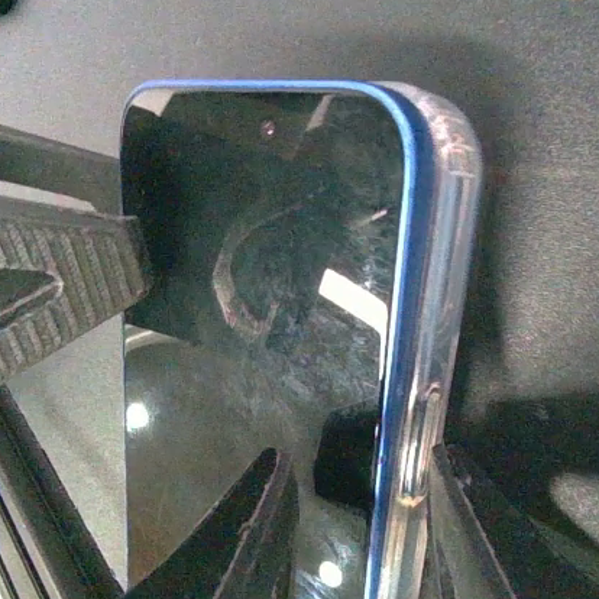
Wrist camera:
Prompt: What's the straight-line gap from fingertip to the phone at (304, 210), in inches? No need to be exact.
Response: 2 in

